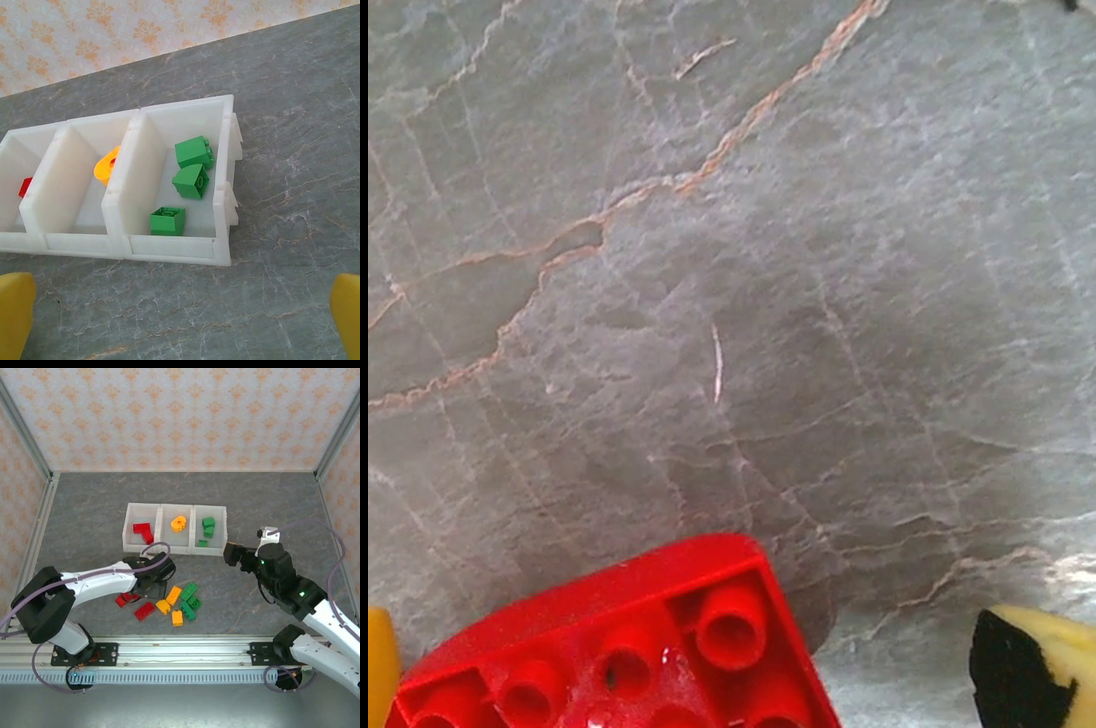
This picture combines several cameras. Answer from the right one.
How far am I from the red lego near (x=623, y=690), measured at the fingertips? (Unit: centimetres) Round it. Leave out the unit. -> 1
